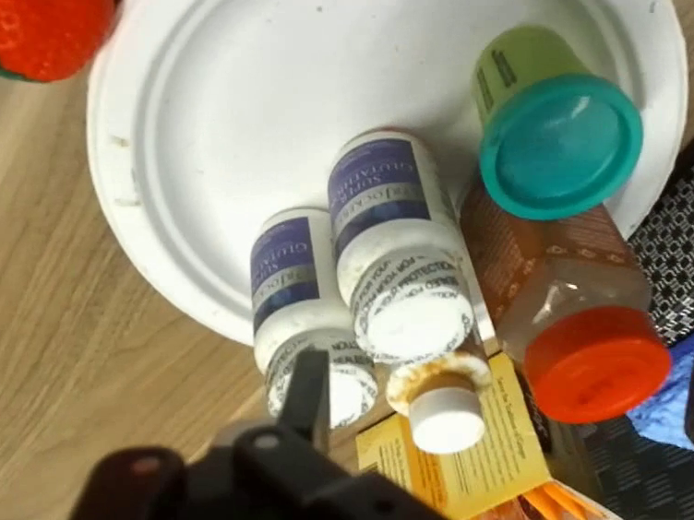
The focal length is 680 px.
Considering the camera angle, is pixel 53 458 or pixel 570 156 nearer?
pixel 570 156

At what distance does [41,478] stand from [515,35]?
1.198ft

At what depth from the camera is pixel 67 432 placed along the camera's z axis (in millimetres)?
384

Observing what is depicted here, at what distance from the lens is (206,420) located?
0.39m

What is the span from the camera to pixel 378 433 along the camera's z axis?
0.39 metres

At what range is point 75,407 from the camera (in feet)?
1.21

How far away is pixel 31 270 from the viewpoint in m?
0.30

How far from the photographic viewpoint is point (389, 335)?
0.21 metres

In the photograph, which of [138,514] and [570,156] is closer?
[138,514]

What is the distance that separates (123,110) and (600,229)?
0.17 metres

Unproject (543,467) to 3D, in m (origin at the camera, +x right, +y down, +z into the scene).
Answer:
(0.092, 0.098, 0.310)

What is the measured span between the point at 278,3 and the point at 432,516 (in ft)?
0.60

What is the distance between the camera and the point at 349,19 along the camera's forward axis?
23.2 cm

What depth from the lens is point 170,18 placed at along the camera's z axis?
8.34 inches

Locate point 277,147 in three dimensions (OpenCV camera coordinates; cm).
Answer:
(-2.6, -4.3, 26.4)

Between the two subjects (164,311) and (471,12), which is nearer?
(471,12)

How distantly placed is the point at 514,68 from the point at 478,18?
26 mm

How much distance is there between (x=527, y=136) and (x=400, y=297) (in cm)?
6.4

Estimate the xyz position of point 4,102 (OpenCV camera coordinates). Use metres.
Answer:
(-0.120, -0.055, 0.247)

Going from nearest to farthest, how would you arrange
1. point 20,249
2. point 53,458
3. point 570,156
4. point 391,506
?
1. point 391,506
2. point 570,156
3. point 20,249
4. point 53,458

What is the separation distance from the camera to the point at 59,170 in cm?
26.7

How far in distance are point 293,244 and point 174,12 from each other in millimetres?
90

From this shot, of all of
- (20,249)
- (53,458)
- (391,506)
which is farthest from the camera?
(53,458)
